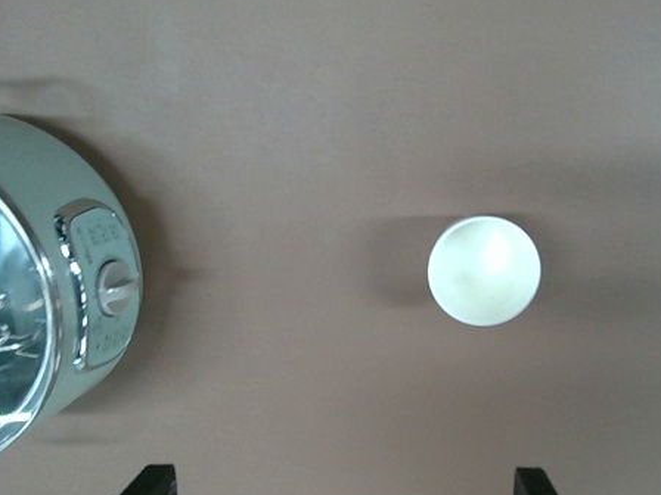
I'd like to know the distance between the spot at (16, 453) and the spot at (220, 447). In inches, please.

~7.9 inches

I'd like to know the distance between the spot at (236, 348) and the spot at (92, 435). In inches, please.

~6.7 inches

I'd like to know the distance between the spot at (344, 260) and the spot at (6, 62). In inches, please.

~12.3 inches

